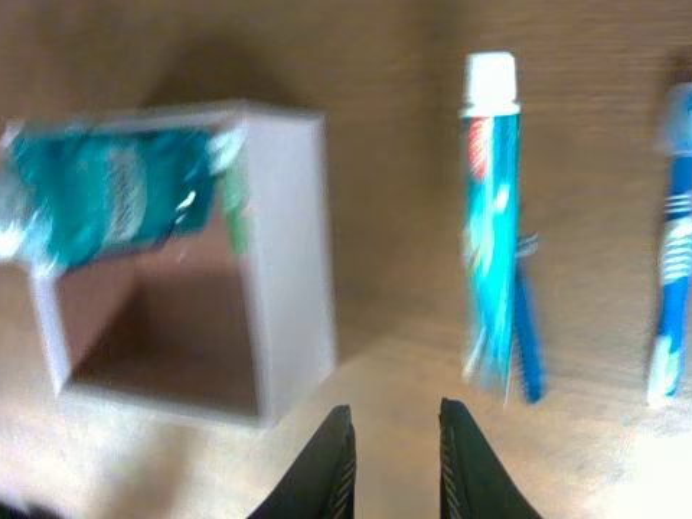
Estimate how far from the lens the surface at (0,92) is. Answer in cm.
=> 46.7 centimeters.
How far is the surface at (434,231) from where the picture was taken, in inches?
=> 12.4 inches.
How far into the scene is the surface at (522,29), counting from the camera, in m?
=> 0.265 meters.
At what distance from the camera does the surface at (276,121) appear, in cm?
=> 29.1 centimeters.
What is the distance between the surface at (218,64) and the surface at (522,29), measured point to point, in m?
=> 0.220 meters.
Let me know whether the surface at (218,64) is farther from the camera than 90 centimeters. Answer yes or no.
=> No.
